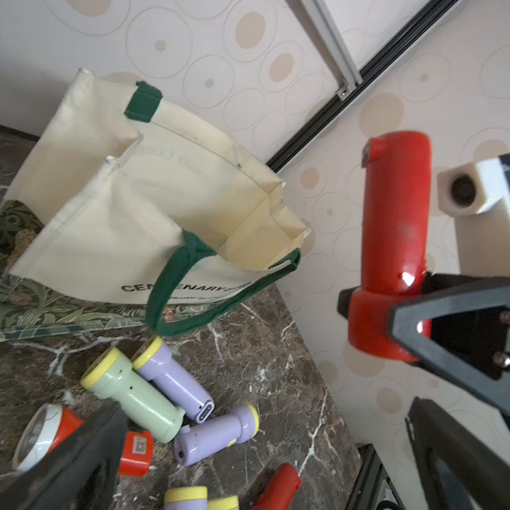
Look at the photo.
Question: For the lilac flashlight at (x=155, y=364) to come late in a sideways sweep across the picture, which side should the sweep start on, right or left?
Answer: right

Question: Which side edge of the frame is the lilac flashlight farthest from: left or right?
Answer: right

